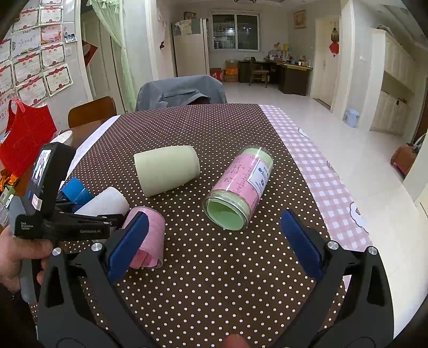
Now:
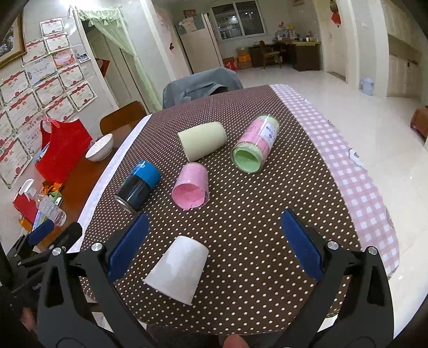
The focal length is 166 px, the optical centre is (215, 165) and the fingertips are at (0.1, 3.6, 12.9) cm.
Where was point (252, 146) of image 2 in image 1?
[237, 199]
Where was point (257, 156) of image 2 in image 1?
[242, 215]
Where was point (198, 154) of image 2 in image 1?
[158, 188]
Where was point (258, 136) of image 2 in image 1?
[247, 183]
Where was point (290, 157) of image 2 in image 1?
[282, 210]
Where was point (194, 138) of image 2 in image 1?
[155, 166]
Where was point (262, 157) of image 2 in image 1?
[247, 215]
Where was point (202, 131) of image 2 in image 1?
[168, 157]
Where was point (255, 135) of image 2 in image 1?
[242, 180]
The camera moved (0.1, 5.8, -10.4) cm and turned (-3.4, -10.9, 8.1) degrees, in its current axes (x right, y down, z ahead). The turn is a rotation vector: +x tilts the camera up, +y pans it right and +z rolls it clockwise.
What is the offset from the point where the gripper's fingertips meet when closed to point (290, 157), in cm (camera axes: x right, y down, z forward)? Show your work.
Same point in image 1: (282, 210)
Lens distortion: small
Without the rotation = (282, 210) rotated by (3.4, 10.9, -8.1) degrees = (327, 191)
Parallax in x = 327 - 290 = 37 px
Pixels from centre = 327 - 215 = 112 px
Depth = (focal length * move right - pixels from centre * move ahead) / parallax = (166 * 0.1 - 112 * (-10.4)) / 37 = (16.6 - (-1164.8)) / 37 = 1181.4 / 37 = 31.9 cm
Right of the camera ≈ 15.8 cm
Down from the camera ≈ -1.8 cm
Offset = (right, down, depth) - fingertips = (15.8, -1.8, 31.9) - (0.1, 3.6, 12.9) = (15.7, -5.4, 19.0) cm
Between the fingers? no
